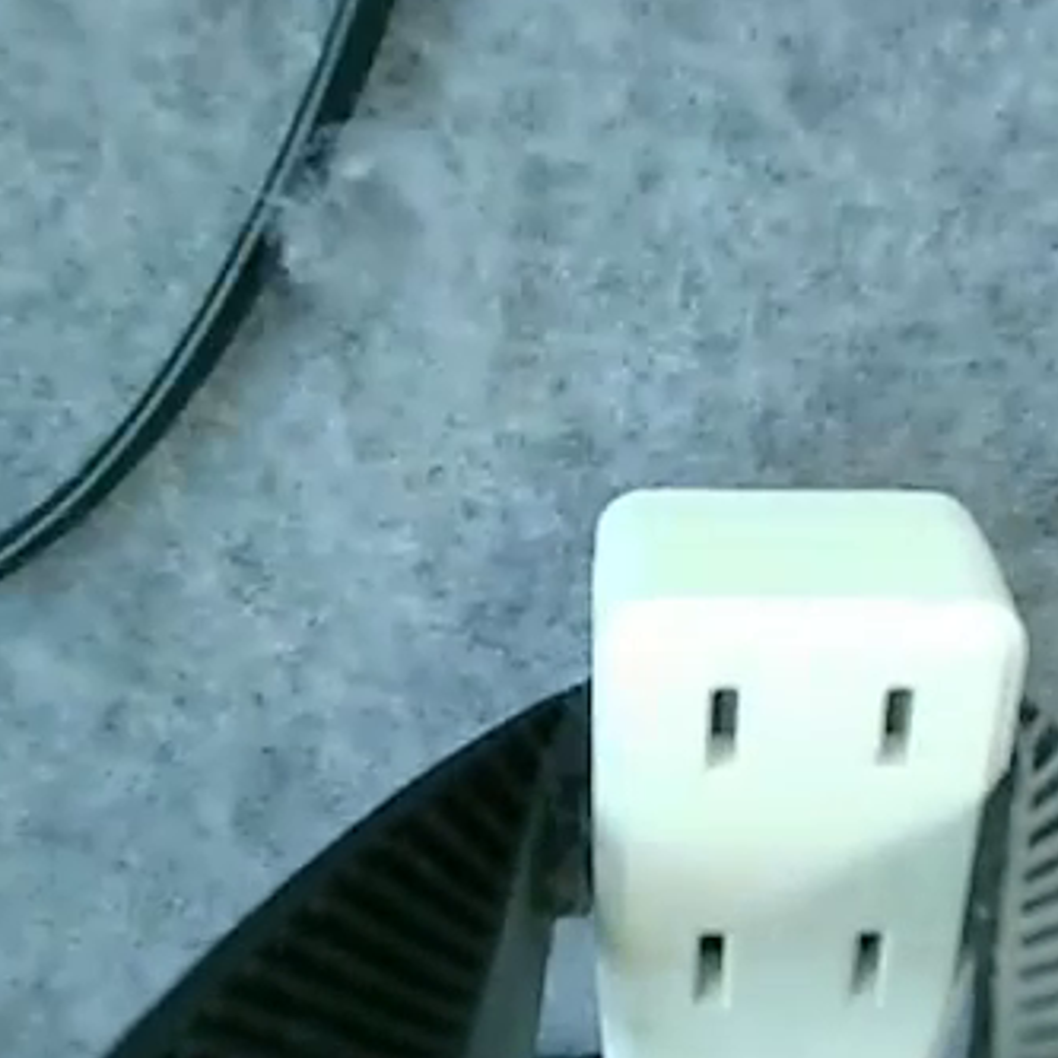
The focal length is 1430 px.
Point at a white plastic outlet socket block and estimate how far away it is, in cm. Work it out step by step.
Location: (811, 649)
Opposite edges: (593, 801), (981, 807)
Size in the image = sqrt((981 - 593)^2 + (807 - 801)^2) = 388 px
Actual size ≈ 3.0 cm
Distance = focal length * actual size / size in the image = 1430 * 3.0 / 388 = 11.1 cm
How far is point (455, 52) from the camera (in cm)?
12.5
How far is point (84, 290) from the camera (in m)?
0.135
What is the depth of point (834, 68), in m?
0.124
